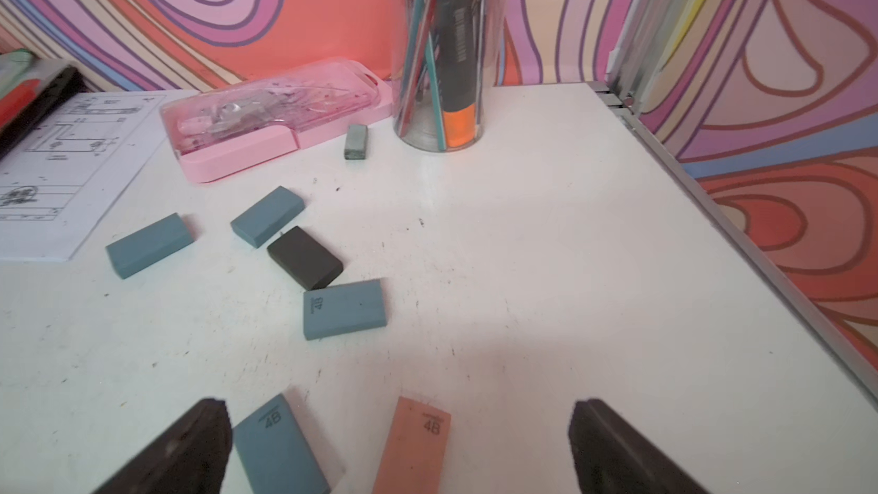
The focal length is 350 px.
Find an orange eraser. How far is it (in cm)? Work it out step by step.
Position in the image: (411, 466)
Edge pixels: (381, 461), (441, 475)
Span in pixels = √((441 − 381)² + (475 − 461)²) = 62 px
Real span ≈ 2.7 cm
Depth = focal length × real span ÷ span in pixels = 350 × 2.7 ÷ 62 = 15.2 cm
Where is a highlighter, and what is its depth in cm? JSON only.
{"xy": [456, 51], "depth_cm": 26.7}
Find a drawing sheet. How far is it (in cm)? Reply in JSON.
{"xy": [28, 176], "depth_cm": 28.3}
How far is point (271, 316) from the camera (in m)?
0.21
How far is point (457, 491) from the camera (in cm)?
15.3
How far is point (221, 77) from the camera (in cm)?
39.9
